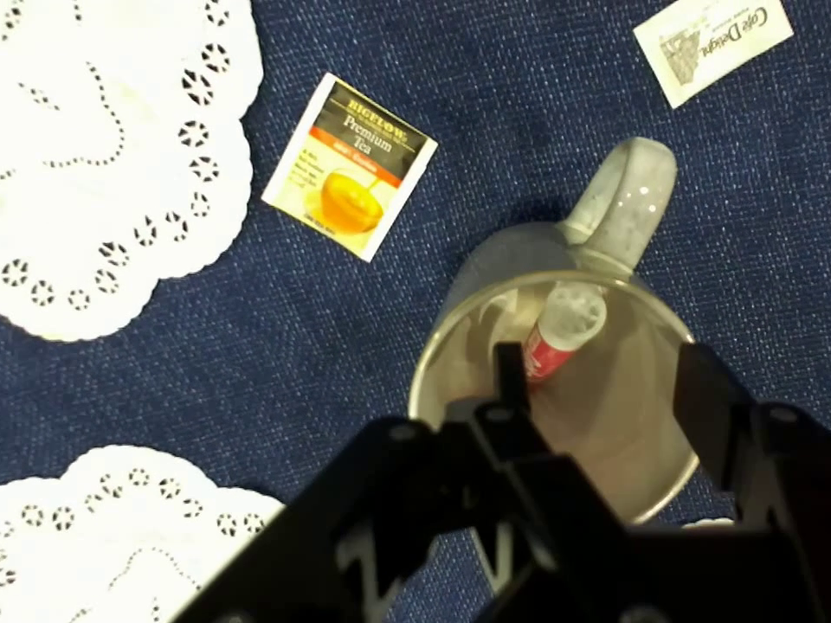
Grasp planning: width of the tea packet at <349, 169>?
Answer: Approx. 5.7 centimeters.
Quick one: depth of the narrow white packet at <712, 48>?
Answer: Approx. 26.9 centimeters.
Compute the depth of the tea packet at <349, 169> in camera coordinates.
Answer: Approx. 28.4 centimeters.
